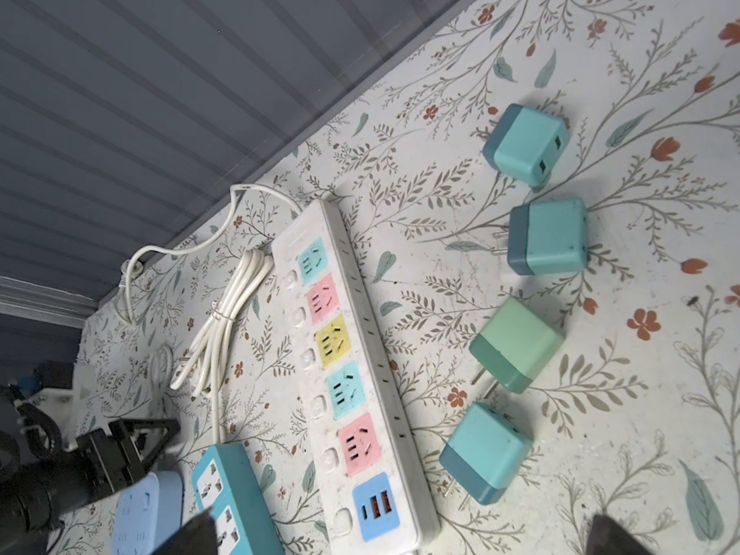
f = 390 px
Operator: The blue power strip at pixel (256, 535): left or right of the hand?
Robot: left
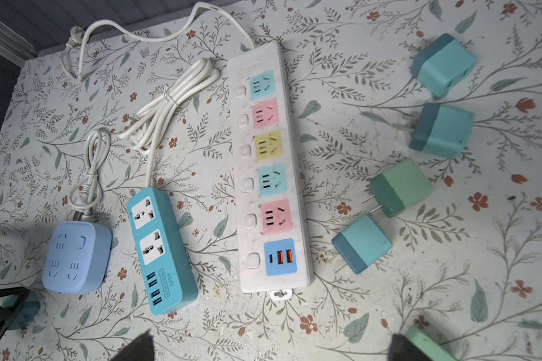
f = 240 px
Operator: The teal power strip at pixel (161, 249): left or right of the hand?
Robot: left
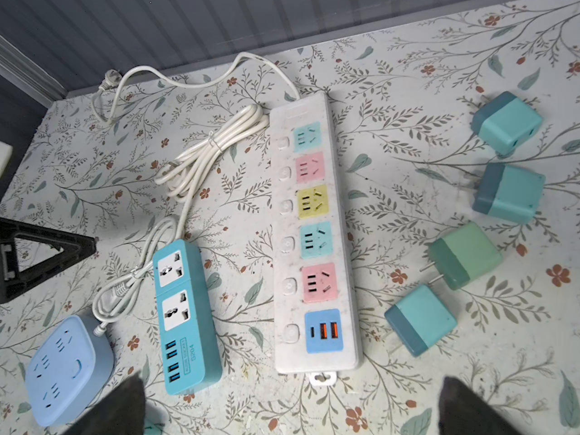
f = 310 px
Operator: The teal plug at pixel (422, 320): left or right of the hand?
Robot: right
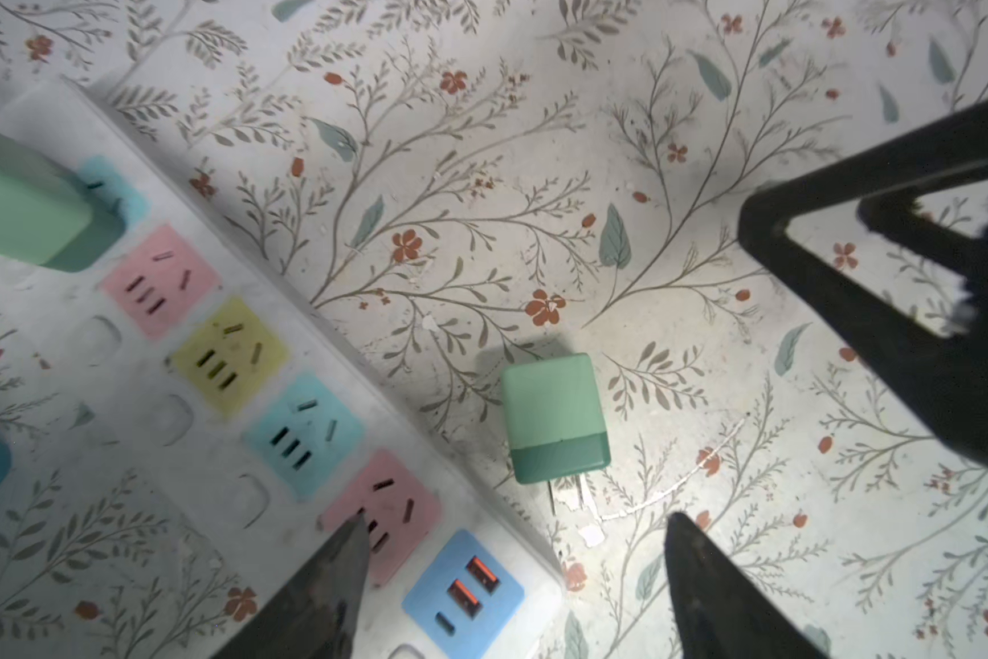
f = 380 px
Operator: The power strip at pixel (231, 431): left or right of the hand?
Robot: left
